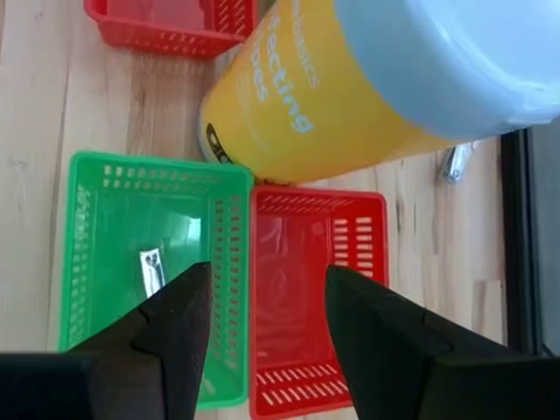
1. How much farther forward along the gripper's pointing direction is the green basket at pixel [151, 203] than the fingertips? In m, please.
Moving straight along its axis, the tool tip reaches the level of the green basket at pixel [151, 203] after 0.170 m.
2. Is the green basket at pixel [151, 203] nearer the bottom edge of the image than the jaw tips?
No.
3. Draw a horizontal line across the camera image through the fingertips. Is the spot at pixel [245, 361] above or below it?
In the camera image, the spot at pixel [245, 361] is below the fingertips.
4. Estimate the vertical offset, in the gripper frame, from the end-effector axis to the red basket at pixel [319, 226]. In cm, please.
In the gripper's frame, the vertical correction needed to align with the red basket at pixel [319, 226] is 7.4 cm down.
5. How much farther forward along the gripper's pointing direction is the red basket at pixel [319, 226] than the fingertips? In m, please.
Moving straight along its axis, the tool tip reaches the level of the red basket at pixel [319, 226] after 0.210 m.
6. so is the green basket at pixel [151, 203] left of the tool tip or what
yes
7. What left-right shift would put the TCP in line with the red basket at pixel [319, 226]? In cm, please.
Taken left-right from the claw, the red basket at pixel [319, 226] is located 6.5 cm right.
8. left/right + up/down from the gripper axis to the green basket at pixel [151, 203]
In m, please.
The alignment correction needed for the green basket at pixel [151, 203] in the gripper's frame is 0.072 m left and 0.038 m down.
